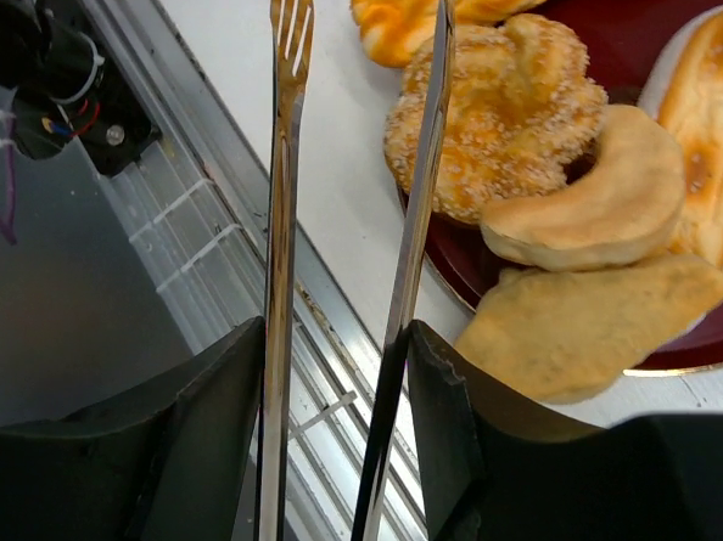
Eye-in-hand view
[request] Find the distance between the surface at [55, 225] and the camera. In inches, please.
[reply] 17.5 inches
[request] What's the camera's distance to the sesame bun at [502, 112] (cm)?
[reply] 28.8 centimetres
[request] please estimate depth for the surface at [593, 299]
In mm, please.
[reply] 245 millimetres
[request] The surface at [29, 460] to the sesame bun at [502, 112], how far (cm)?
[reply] 29.2 centimetres
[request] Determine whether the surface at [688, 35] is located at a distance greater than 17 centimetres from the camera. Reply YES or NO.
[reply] YES
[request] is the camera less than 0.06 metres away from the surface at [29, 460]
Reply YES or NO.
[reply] YES
